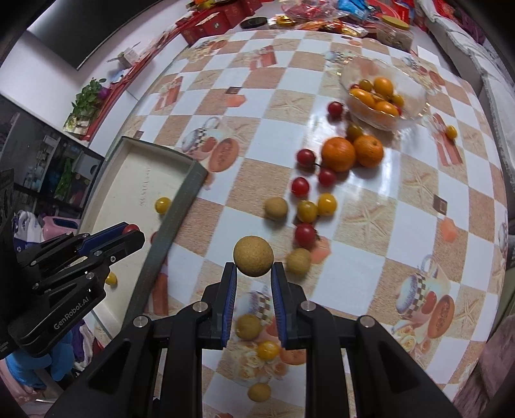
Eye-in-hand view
If a depth image from this camera shows near things brighter, would the small yellow tomato @ x=326, y=205 appear brighter than the tan fruit @ x=253, y=254?
No

To crop this photo so the tan fruit @ x=253, y=254 stays in but the small orange @ x=369, y=147 is cut off, which side should I trim from, right or left?
Right

Someone meant to say 'the right one' of the small orange @ x=369, y=147 and the tan fruit @ x=253, y=254, as the camera sees them, but said 'the left one' by mistake. Which did they intend, the small orange @ x=369, y=147 or the tan fruit @ x=253, y=254?
The small orange

Rejecting the object shown lower in the frame, which of the small orange @ x=369, y=147 or the tan fruit @ x=253, y=254 would be chosen?
The small orange

